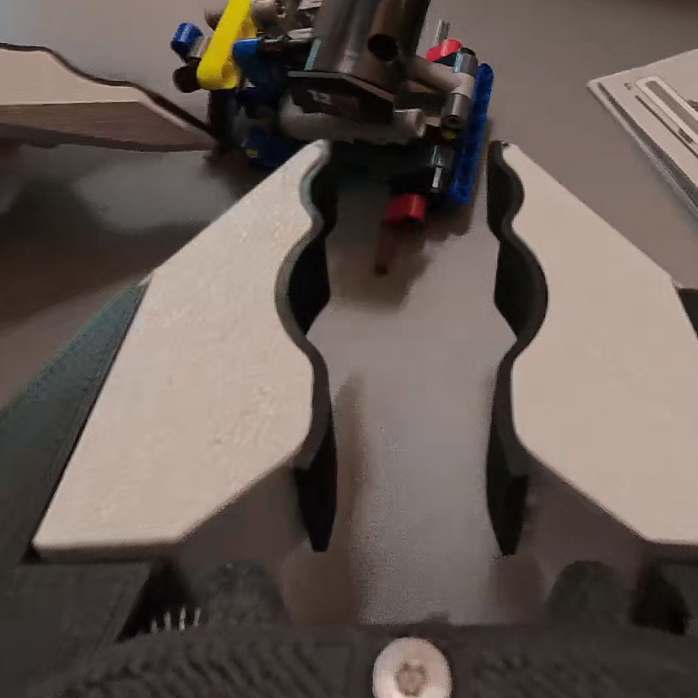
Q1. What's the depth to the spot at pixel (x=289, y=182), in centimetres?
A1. It's about 11.3 centimetres away.

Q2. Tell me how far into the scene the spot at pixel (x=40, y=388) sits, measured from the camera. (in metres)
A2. Approximately 0.084 metres.

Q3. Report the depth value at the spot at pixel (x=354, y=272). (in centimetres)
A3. Depth: 21.2 centimetres.

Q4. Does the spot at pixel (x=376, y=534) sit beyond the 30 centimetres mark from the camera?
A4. no

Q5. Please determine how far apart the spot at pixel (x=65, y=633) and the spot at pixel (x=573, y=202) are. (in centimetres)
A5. It's about 8.5 centimetres.

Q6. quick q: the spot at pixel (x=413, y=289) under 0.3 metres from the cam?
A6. yes

